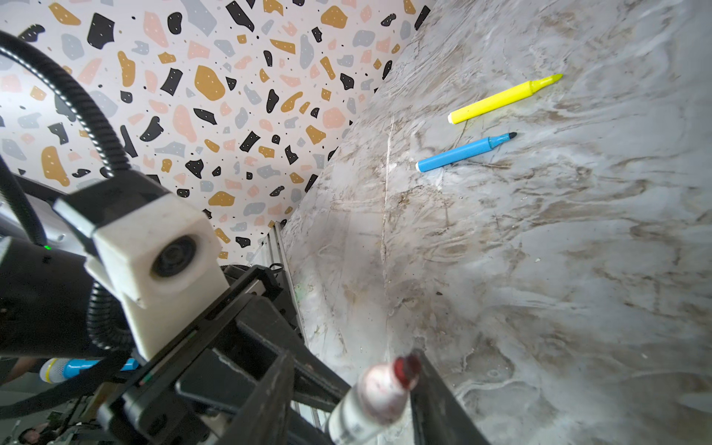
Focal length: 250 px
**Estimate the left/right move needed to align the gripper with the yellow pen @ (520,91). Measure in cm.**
19.5 cm to the right

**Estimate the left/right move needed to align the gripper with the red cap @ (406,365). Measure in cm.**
1.6 cm to the right

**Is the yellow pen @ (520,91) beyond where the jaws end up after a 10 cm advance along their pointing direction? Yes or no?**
yes

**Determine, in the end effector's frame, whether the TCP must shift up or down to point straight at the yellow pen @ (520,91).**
up

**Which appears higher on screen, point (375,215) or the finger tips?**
point (375,215)

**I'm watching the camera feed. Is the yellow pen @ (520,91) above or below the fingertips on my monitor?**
above

